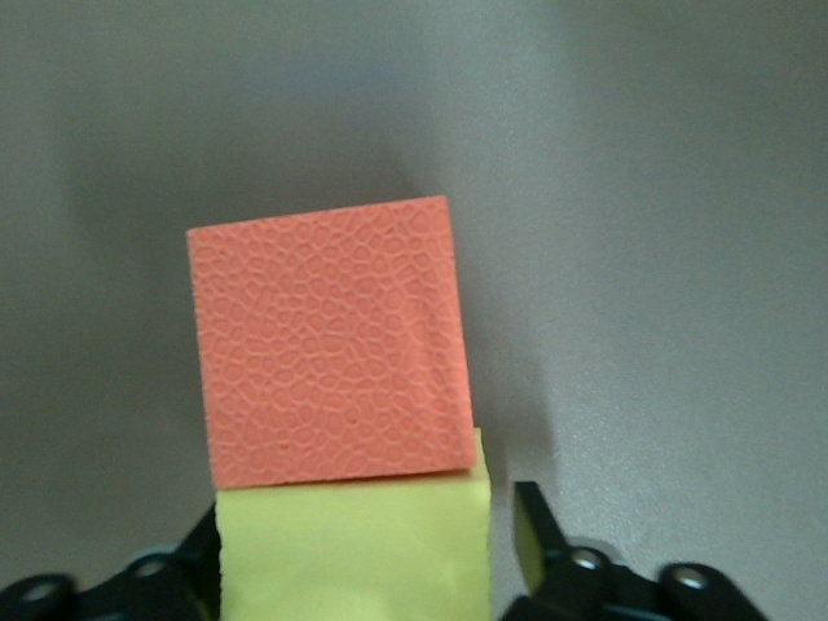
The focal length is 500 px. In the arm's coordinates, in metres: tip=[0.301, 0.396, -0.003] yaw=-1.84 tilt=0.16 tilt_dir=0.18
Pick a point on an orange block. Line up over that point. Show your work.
Orange block: at (334, 375)
Where the gripper would land: (384, 494)
Offset right in the picture ≈ -0.003 m
Offset up in the picture ≈ 0.044 m
Picture right, in the arm's axes = (cos(yaw), sin(yaw)) = (cos(-1.84), sin(-1.84)) = (-0.266, -0.964)
Picture up, in the arm's axes = (-sin(yaw), cos(yaw)) = (0.964, -0.266)
Move = offset right · picture right + offset up · picture up = -0.003 · (-0.266, -0.964) + 0.044 · (0.964, -0.266) = (0.043, -0.009) m
Goal = tip + move = (0.301, 0.396) + (0.043, -0.009) = (0.344, 0.387) m
Distance to move = √(0.043² + (-0.009)²) = 0.044 m
Lined up to begin with (within 0.02 m)? 0.044 ≥ 0.02, so no
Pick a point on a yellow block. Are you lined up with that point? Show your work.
Yellow block: at (378, 549)
Where the gripper would land: (384, 494)
Offset right in the picture ≈ 0.006 m
Offset up in the picture ≈ 0.007 m, after correcting for the viewing angle (in raw pixels, the point is below the landing spot)
Picture right, in the arm's axes = (cos(yaw), sin(yaw)) = (cos(-1.84), sin(-1.84)) = (-0.266, -0.964)
Picture up, in the arm's axes = (-sin(yaw), cos(yaw)) = (0.964, -0.266)
Move = offset right · picture right + offset up · picture up = 0.006 · (-0.266, -0.964) + 0.007 · (0.964, -0.266) = (0.005, -0.008) m
Goal = tip + move = (0.301, 0.396) + (0.005, -0.008) = (0.306, 0.388) m
Distance to move = √(0.005² + (-0.008)²) = 0.009 m
Lined up (within 0.02 m)? 0.009 < 0.02, so yes
